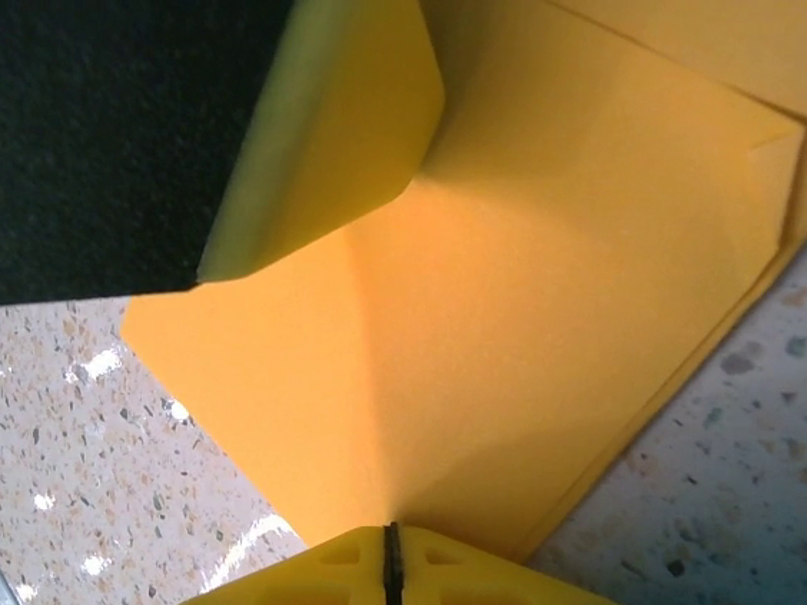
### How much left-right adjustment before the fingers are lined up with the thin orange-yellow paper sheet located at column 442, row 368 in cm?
right by 0.7 centimeters

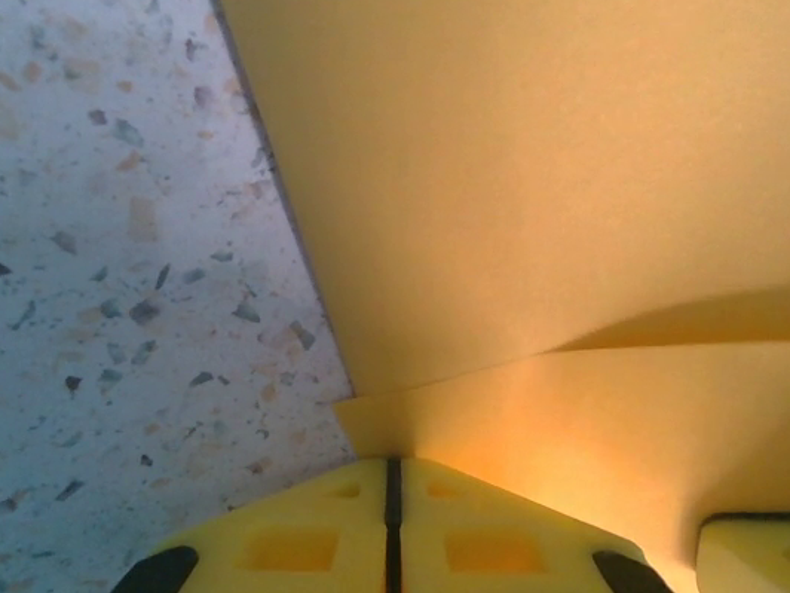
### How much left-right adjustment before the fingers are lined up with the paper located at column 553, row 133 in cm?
right by 1.9 centimeters

